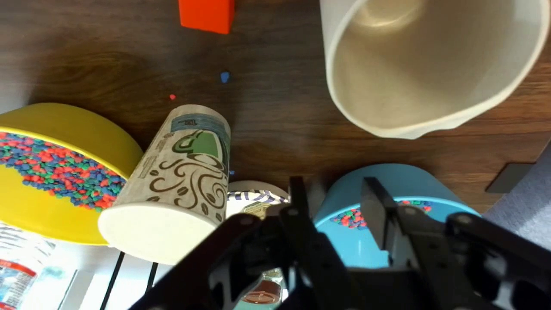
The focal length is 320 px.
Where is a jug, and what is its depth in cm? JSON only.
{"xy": [404, 64], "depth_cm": 17.9}
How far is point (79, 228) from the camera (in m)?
0.35
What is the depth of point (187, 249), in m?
0.21
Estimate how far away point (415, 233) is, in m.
0.10
